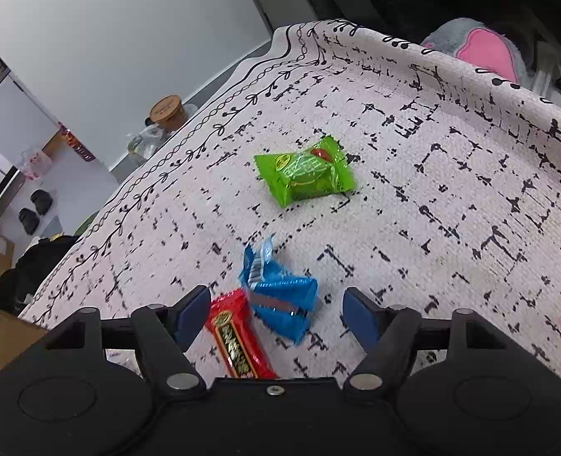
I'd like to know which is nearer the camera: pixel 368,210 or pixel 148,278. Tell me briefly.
Pixel 368,210.
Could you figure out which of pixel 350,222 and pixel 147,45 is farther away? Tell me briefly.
Pixel 147,45.
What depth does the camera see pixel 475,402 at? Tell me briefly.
1.8 inches, roughly.
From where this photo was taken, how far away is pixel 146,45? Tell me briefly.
Depth: 37.4 inches.
